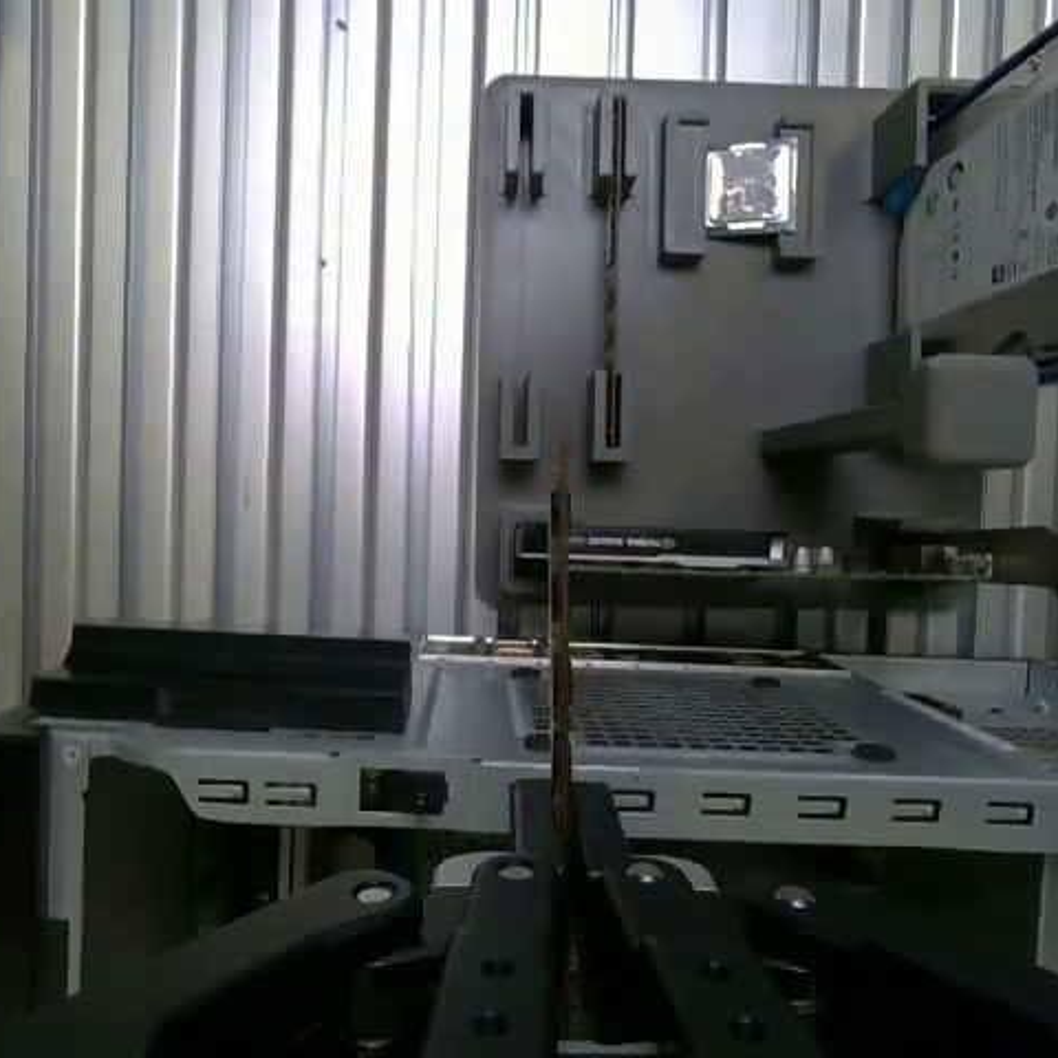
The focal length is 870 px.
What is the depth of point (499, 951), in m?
0.093
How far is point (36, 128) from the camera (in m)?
0.353
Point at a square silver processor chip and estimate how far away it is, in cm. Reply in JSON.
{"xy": [750, 177], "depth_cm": 34.5}
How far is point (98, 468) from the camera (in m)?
0.357
